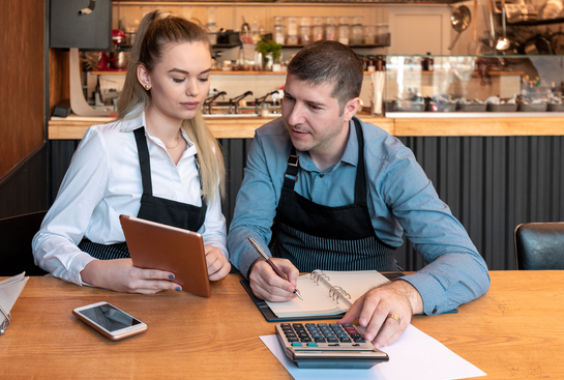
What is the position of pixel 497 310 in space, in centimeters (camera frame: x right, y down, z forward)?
(45, 25, 119)

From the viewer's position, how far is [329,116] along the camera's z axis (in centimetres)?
157

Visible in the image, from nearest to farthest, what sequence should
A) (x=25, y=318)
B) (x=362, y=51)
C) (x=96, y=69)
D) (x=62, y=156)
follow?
(x=25, y=318) < (x=62, y=156) < (x=96, y=69) < (x=362, y=51)

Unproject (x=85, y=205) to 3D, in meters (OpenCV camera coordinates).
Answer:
(-0.52, 0.04, 1.50)

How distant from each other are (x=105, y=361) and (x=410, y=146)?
2.64m

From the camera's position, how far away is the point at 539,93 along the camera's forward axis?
3.39 metres

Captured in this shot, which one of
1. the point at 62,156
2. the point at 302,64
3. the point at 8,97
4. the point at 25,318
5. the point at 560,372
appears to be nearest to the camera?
the point at 560,372

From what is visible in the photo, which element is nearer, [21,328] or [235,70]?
[21,328]

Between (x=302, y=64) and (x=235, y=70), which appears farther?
(x=235, y=70)

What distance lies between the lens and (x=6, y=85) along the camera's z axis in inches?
80.3

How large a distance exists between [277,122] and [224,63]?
15.9 ft

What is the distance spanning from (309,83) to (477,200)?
6.99 ft

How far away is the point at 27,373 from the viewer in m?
0.88

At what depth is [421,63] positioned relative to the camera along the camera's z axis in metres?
3.31

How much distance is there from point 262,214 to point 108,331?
0.75 metres

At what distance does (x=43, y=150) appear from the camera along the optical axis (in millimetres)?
2942

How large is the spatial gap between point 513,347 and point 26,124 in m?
2.18

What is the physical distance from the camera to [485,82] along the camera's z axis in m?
3.38

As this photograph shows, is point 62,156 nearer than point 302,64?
No

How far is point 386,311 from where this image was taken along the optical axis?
1.04 m

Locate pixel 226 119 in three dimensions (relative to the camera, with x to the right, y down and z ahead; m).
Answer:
(-0.32, -0.41, 3.31)

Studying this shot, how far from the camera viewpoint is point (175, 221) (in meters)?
1.61

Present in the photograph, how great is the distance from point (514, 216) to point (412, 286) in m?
2.46
